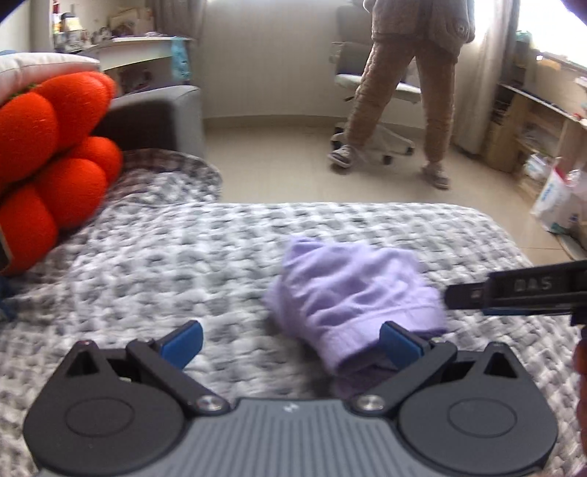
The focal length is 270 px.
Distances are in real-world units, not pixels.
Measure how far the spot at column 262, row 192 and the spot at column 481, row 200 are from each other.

121.3 centimeters

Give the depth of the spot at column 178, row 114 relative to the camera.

49.3 centimeters

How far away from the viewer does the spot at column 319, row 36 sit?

149.4 centimeters

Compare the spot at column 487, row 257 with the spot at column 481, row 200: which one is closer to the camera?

the spot at column 487, row 257

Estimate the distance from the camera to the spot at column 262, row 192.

114.3 centimeters

